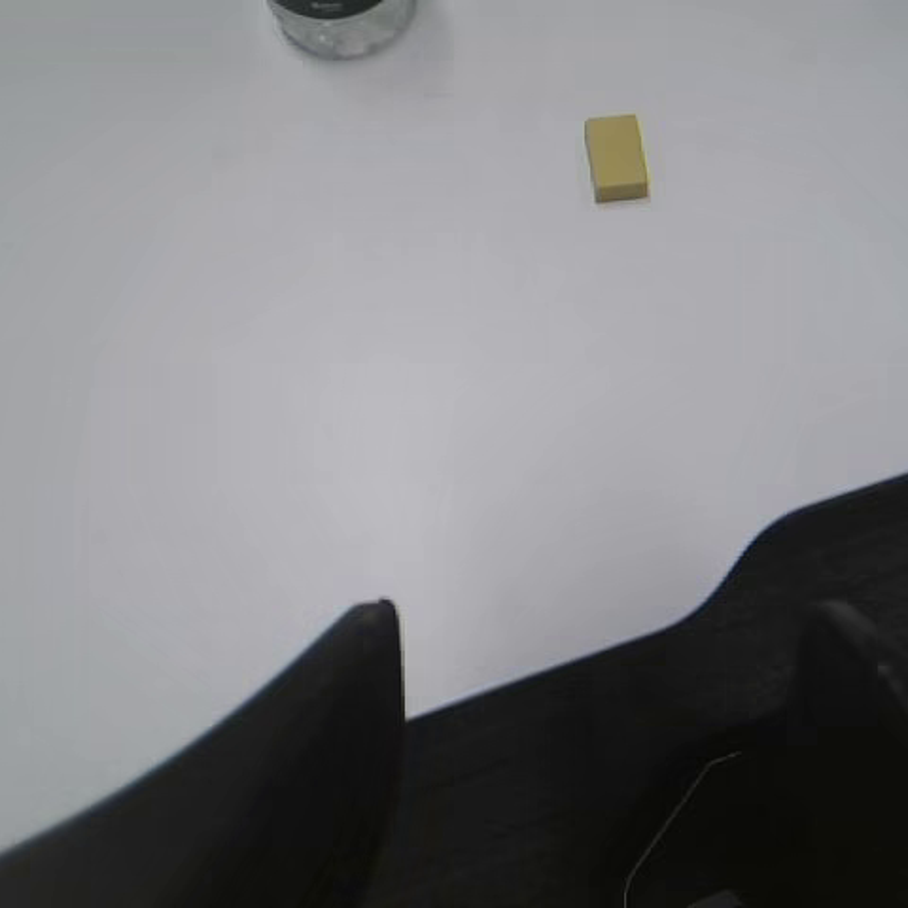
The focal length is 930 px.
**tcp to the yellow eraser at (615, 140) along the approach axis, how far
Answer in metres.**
0.288m

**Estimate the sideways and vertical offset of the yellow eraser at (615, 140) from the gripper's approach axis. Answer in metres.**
right: 0.012m, then up: 0.044m

